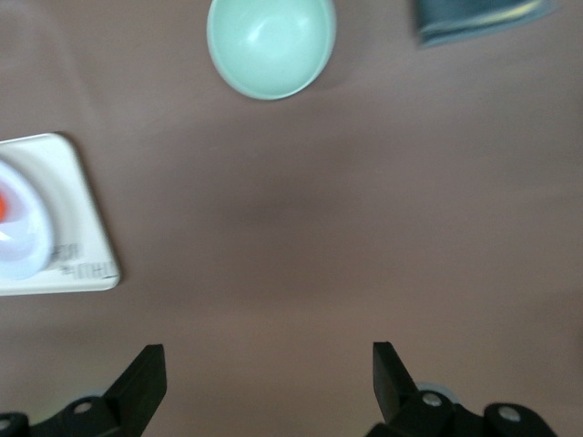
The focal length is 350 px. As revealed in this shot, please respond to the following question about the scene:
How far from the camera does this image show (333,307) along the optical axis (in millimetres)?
540

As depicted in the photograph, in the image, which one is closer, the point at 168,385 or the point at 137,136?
the point at 137,136

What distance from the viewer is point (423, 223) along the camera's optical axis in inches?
18.45

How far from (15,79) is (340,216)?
0.51 m

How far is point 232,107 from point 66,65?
24.6 centimetres

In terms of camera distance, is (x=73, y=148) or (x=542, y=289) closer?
(x=542, y=289)

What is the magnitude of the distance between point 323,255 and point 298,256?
1.49 inches

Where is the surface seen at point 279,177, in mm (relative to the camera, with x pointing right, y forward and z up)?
(-20, 484, 58)

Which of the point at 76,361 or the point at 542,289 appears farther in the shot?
the point at 76,361

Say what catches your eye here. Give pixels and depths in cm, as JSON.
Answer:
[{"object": "plate", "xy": [18, 247], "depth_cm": 61.2}, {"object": "orange", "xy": [3, 206], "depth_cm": 58.5}]

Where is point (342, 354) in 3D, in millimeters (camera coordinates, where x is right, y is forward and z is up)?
(78, 567, -217)

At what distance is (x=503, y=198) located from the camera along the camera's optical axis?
438 mm

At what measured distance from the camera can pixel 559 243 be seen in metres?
0.44

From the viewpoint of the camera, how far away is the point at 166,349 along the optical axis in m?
0.64

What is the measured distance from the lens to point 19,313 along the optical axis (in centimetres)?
67.4

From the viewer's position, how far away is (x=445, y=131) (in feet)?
1.39

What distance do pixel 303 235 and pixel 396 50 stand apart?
26.2 centimetres

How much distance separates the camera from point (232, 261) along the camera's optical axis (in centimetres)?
54.5
